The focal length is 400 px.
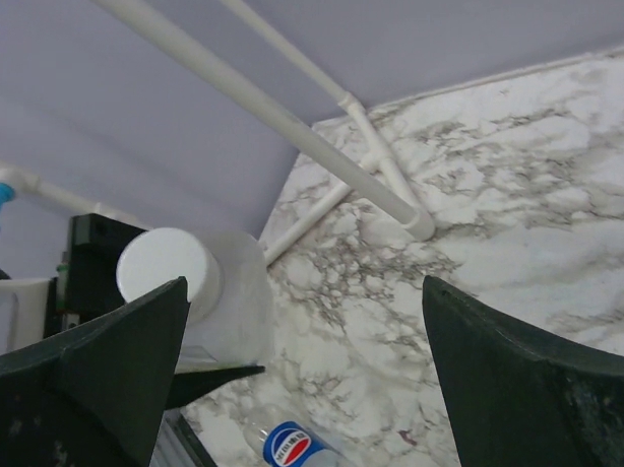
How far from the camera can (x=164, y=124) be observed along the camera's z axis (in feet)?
2.634

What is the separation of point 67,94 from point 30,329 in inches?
25.09

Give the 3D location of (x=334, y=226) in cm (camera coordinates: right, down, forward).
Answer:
(4.1, -1.2, 70.9)

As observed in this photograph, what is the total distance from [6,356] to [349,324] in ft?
1.722

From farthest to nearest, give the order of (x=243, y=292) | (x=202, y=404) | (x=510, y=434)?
(x=202, y=404), (x=243, y=292), (x=510, y=434)

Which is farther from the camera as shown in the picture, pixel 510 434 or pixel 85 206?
pixel 85 206

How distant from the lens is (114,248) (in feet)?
0.845

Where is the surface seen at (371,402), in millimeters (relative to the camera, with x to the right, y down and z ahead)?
(74, 211, 493)

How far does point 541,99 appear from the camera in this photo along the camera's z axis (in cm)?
50.5

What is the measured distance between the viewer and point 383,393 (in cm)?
48.7

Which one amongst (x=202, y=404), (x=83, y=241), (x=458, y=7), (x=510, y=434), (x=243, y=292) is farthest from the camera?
(x=202, y=404)

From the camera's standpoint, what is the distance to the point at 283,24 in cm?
69.0

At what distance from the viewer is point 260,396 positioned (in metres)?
0.655

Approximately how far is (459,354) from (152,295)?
3.61 inches

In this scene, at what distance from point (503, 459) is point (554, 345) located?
0.026m

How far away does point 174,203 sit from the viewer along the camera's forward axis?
82.4 centimetres

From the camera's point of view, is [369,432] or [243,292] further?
[369,432]

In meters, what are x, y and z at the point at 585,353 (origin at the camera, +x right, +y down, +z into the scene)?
(0.052, 0.023, 0.074)

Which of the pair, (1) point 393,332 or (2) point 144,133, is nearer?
(1) point 393,332

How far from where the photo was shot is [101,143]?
29.11 inches

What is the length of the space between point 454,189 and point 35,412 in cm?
54.2

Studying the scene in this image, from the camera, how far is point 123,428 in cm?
10.1

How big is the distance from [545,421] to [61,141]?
823 mm
